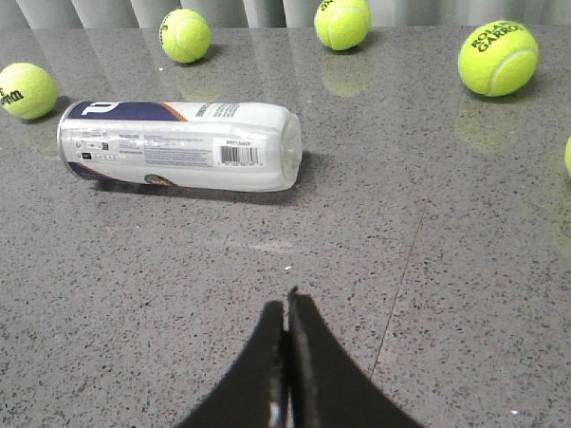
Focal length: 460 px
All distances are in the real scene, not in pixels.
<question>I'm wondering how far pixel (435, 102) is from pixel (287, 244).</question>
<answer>22.0 centimeters</answer>
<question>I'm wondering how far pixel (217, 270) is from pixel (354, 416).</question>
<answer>27.5 centimeters</answer>
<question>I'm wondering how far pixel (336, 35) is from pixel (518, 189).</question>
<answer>29.3 centimeters</answer>
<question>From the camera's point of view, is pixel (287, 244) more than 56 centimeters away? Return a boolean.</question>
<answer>false</answer>
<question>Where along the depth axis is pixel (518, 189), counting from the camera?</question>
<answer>34.0 centimeters</answer>
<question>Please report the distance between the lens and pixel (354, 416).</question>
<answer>6.8 centimeters</answer>
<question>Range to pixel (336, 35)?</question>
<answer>53.5 centimeters</answer>
